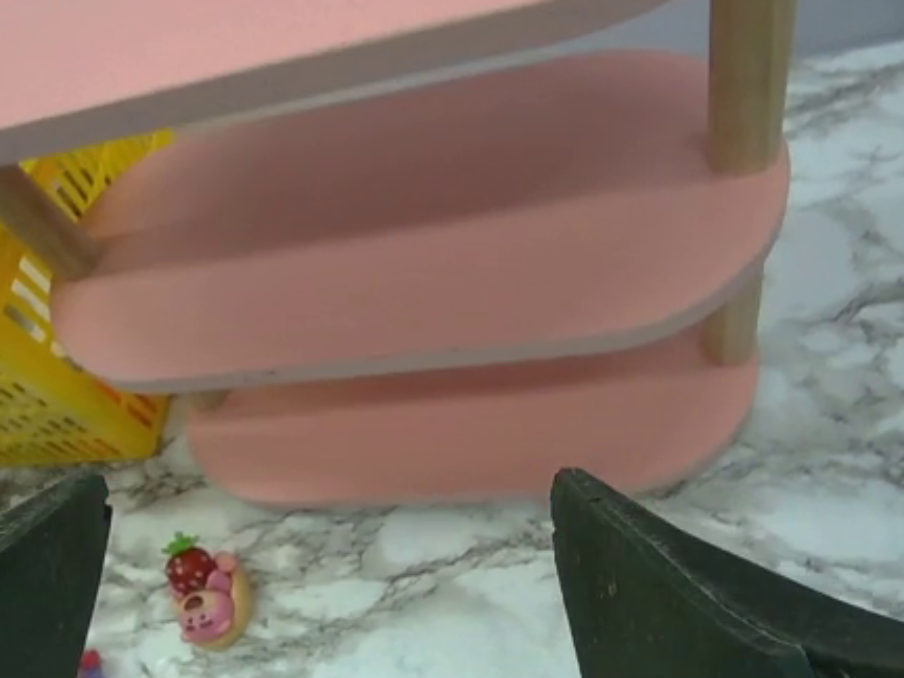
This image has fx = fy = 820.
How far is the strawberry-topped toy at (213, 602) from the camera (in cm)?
52.7
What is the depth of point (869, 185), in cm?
55.9
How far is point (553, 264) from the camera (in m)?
0.373
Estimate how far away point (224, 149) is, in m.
0.487
